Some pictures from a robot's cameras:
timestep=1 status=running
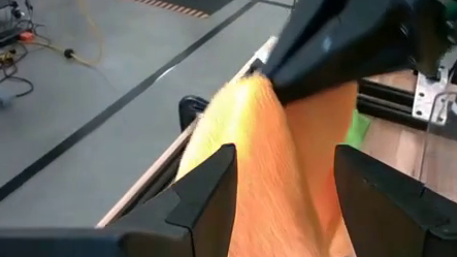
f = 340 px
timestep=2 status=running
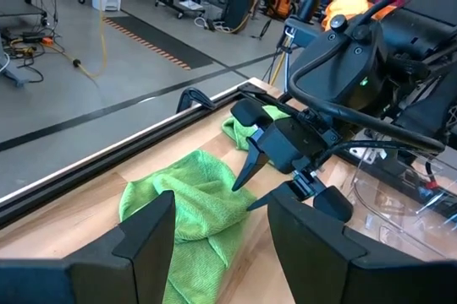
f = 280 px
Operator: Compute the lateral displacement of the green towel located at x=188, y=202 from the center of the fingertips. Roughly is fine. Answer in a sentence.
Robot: For the fingers to line up with the green towel located at x=188, y=202, the hand should shift 2 centimetres to the left.
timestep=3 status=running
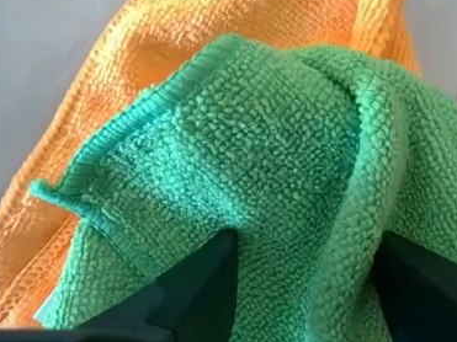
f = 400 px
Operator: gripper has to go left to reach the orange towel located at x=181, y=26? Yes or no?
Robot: Yes.
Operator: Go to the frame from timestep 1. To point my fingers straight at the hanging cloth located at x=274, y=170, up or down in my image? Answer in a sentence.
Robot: Aiming the end effector at the hanging cloth located at x=274, y=170 requires, in the camera image, a move down.
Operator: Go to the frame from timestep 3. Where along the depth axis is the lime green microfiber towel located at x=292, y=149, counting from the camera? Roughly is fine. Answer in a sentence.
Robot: The estimated depth of the lime green microfiber towel located at x=292, y=149 from the camera is 9 centimetres.
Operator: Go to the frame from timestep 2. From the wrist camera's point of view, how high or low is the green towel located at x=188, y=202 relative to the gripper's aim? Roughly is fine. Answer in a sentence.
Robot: The tool-frame vertical offset from the gripper line to the green towel located at x=188, y=202 comes out to 12 centimetres down.
